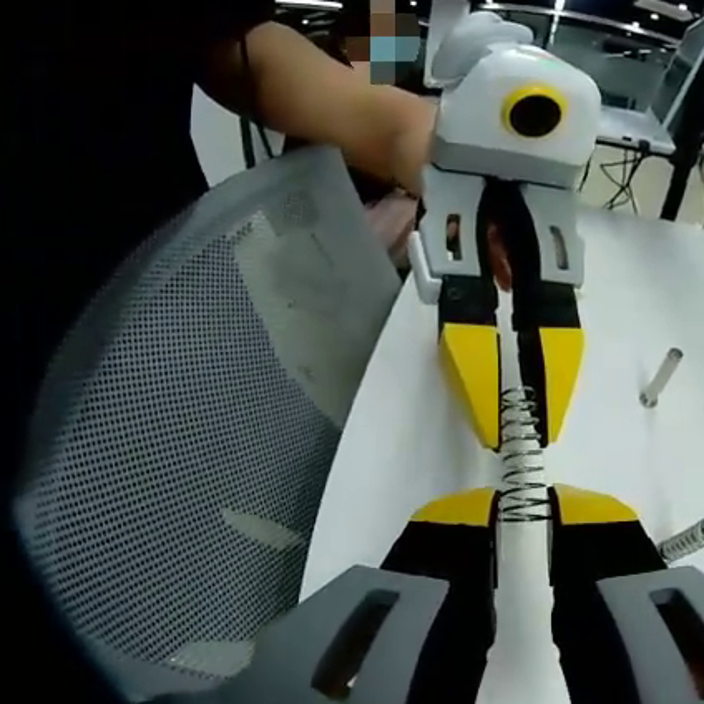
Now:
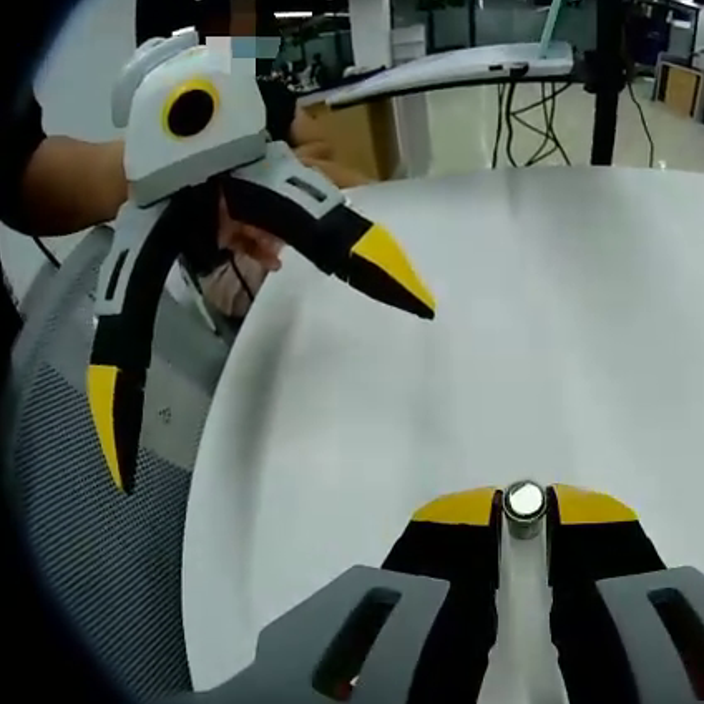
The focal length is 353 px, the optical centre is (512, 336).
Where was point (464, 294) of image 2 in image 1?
[598, 286]
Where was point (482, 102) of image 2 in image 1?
hidden
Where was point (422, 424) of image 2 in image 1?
[586, 347]
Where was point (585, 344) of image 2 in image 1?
[670, 327]
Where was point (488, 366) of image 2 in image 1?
[620, 326]
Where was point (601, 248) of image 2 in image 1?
[676, 279]
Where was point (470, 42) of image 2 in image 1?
hidden
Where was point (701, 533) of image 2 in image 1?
out of view
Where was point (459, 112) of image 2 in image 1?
hidden
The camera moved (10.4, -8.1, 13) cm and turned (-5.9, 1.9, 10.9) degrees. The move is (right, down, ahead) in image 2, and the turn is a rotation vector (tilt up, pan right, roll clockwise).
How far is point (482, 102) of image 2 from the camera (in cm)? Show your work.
In image 1: hidden, so can't triangulate
Depth by eye ~ 345.8 cm
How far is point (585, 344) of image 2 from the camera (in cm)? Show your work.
In image 1: (670, 327)
Lens distortion: too large to triangulate
Depth by eye ~ 22.1 cm
